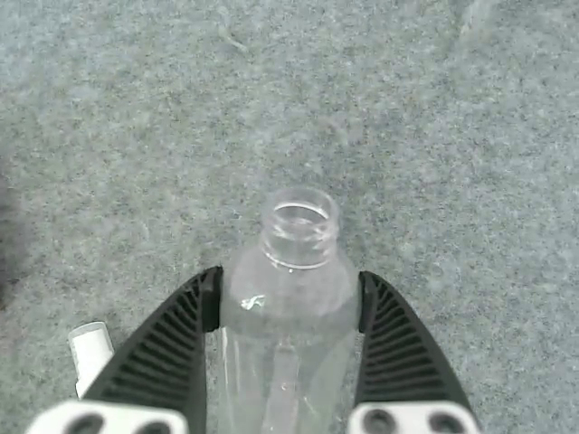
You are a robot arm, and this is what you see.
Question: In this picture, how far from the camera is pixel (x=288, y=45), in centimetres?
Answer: Pixel (x=288, y=45) sits about 29.4 cm away.

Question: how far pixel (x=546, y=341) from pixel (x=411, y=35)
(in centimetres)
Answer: It's about 22.2 cm.

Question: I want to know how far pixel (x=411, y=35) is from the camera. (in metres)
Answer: The depth is 0.301 m.

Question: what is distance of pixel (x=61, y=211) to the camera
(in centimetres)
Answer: 24.2 cm from the camera.

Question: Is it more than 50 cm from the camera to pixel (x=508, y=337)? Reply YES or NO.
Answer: NO

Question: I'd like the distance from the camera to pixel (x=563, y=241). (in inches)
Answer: Approximately 9.5 in.

